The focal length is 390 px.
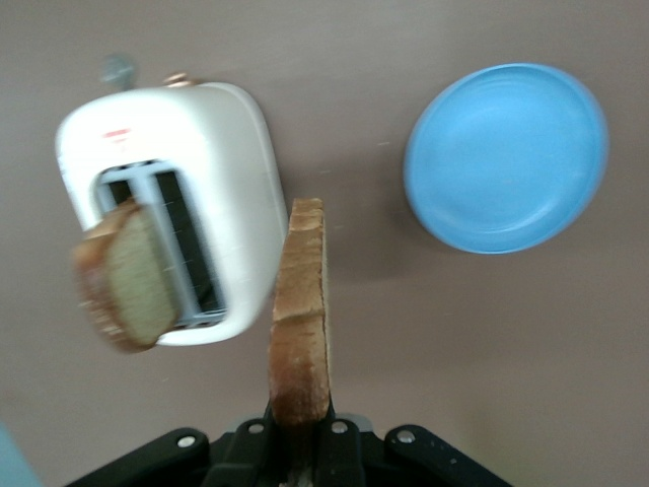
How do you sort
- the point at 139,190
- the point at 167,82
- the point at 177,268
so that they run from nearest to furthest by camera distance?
1. the point at 139,190
2. the point at 177,268
3. the point at 167,82

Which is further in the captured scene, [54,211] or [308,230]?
[54,211]

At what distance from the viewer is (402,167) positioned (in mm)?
444

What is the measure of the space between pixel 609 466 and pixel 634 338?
23.0cm

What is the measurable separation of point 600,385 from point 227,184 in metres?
0.56

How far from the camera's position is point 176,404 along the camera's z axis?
0.61 meters

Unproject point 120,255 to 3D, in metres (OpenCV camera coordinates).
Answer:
(-0.151, 0.005, 0.284)

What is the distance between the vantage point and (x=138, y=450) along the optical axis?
106 mm

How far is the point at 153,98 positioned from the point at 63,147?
8.5 cm

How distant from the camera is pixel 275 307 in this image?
0.13m

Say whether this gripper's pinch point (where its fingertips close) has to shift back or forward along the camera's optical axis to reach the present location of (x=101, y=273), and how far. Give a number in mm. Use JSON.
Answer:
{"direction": "forward", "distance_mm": 98}

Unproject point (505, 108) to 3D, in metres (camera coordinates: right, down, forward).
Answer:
(0.184, -0.144, 0.403)

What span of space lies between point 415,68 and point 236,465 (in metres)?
0.41

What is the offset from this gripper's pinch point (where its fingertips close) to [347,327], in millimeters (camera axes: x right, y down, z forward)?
(37, 45, 367)

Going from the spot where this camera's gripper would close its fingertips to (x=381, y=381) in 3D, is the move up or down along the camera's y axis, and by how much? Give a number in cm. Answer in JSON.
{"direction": "down", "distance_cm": 13.0}

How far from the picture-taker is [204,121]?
0.30 m

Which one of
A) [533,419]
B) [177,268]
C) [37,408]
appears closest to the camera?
[177,268]

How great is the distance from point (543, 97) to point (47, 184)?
0.58 metres

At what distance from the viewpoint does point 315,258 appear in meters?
0.16

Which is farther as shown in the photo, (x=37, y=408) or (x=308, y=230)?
(x=37, y=408)

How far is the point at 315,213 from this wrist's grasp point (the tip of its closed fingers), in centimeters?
8.3

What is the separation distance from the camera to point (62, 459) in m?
0.69

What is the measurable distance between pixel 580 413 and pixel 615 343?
12.2 cm

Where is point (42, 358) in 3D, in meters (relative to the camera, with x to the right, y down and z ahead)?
(-0.440, 0.171, 0.599)

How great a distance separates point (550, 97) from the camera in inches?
15.47

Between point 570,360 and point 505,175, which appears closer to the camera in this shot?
point 505,175

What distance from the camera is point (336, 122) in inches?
16.95
